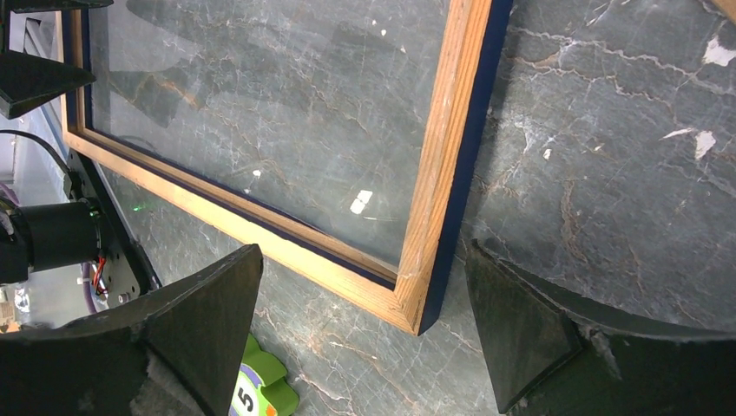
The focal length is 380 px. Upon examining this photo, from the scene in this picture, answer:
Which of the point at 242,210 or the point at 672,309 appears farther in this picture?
the point at 242,210

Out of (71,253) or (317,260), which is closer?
(317,260)

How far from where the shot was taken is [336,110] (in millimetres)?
191

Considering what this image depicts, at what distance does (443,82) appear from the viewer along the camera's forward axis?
0.436ft

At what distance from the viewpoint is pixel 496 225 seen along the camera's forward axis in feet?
0.488

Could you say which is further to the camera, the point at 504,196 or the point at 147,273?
the point at 147,273

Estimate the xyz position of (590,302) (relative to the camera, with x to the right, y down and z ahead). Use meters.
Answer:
(0.052, 0.022, 0.087)

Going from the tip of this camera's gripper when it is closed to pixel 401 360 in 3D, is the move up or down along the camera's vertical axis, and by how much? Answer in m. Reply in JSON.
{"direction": "down", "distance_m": 0.058}

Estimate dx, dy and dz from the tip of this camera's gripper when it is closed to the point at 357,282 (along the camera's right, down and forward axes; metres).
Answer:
(-0.003, 0.016, 0.022)

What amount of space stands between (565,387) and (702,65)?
0.102 meters

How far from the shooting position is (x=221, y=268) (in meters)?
0.112

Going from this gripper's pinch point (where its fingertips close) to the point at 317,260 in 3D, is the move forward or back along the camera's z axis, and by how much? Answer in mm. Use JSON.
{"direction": "forward", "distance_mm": 36}

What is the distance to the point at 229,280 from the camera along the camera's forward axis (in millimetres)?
113

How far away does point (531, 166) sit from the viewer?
0.454ft

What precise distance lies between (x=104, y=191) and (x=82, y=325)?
0.384 m

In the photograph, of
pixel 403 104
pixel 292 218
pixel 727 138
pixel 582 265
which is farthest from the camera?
pixel 292 218

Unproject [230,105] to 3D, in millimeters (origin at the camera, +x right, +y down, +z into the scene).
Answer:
(-88, -68, 243)

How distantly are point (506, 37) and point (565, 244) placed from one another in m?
0.079

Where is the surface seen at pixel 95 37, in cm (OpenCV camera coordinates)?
(-26.0, -16.6, 35.8)

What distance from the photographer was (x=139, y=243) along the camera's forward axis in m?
0.355

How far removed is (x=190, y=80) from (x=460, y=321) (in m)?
0.243

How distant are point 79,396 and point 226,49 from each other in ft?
0.748

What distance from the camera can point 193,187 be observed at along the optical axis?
0.258 meters

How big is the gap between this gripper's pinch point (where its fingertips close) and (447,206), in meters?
0.038

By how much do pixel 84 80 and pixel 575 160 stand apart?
42.9 centimetres

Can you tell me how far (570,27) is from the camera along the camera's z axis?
0.125 m

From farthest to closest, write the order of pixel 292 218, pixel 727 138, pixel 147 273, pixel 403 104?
pixel 147 273 → pixel 292 218 → pixel 403 104 → pixel 727 138
